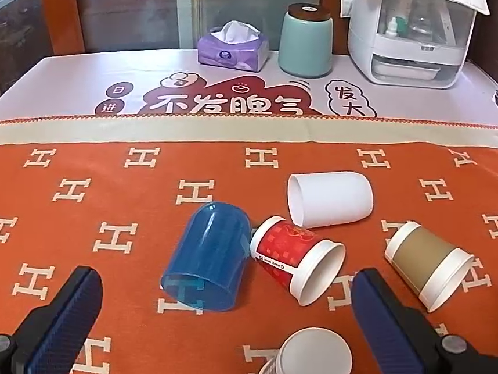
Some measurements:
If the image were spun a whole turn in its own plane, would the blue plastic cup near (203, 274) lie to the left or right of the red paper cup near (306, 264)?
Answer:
Left.
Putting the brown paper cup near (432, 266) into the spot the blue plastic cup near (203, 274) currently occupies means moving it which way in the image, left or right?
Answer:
Left.
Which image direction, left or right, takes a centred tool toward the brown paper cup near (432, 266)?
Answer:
Right.
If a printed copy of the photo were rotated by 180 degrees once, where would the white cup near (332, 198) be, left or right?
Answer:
Left.
